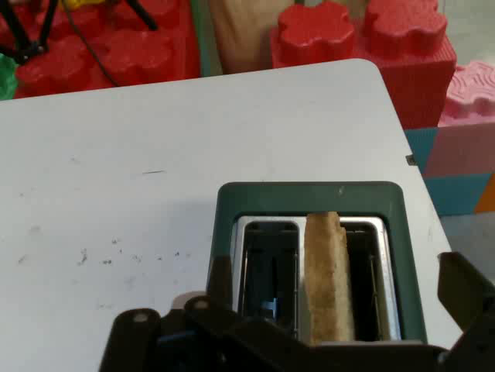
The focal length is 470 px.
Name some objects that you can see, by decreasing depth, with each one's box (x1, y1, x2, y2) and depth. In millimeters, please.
1. green plastic object: [190, 0, 223, 77]; 1131 mm
2. pink plastic block: [424, 123, 495, 177]; 959 mm
3. pink plastic block: [439, 60, 495, 126]; 894 mm
4. green plastic object: [0, 53, 18, 101]; 845 mm
5. red plastic block: [275, 2, 354, 65]; 819 mm
6. red plastic block: [271, 0, 456, 129]; 796 mm
7. red plastic block: [16, 36, 110, 98]; 784 mm
8. red plastic block: [103, 29, 176, 85]; 780 mm
9. green plastic object: [211, 182, 427, 343]; 308 mm
10. bread slice: [302, 212, 355, 346]; 211 mm

